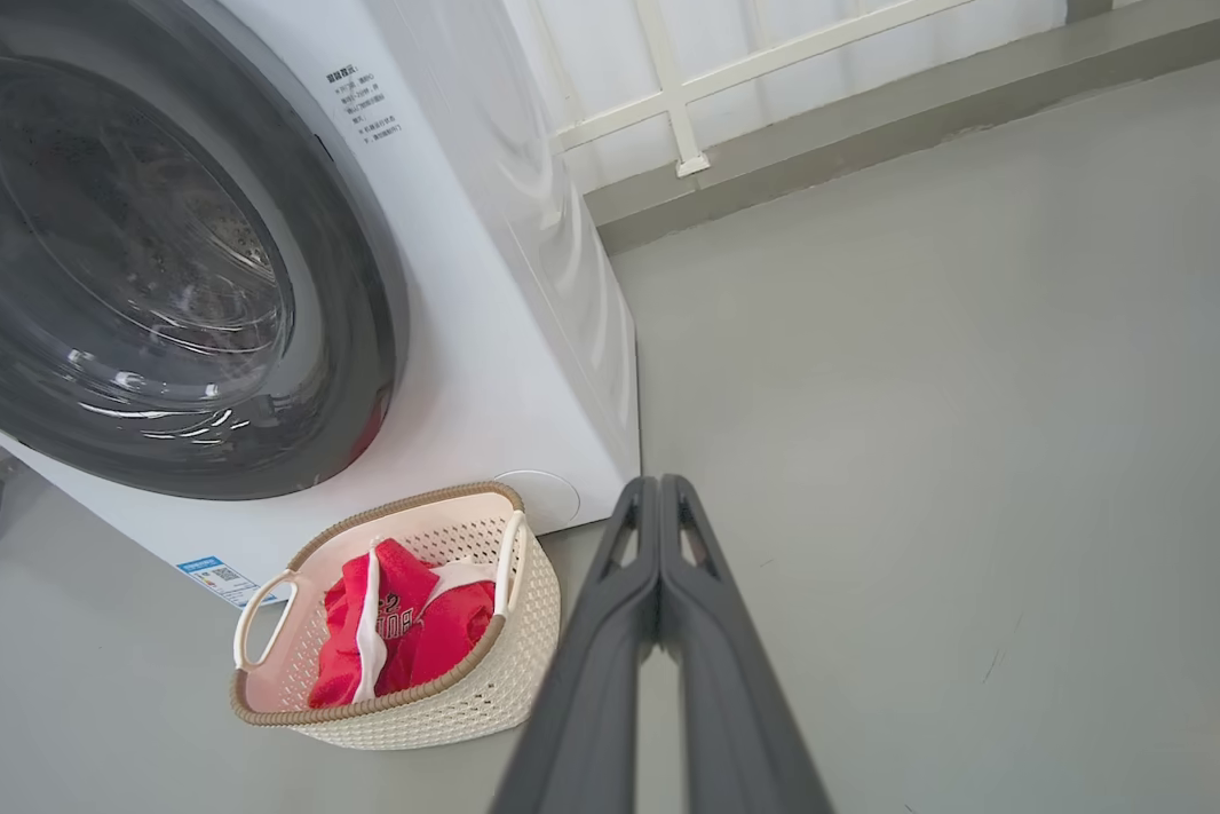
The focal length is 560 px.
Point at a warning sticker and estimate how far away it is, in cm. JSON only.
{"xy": [206, 569], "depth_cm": 73.4}
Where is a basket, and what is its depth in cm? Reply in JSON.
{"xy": [450, 523], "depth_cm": 65.1}
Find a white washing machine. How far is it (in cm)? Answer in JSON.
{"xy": [175, 371], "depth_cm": 57.1}
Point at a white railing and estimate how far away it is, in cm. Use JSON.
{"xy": [781, 54], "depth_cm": 118.1}
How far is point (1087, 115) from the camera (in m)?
1.022
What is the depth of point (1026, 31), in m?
1.254
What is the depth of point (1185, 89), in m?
0.971
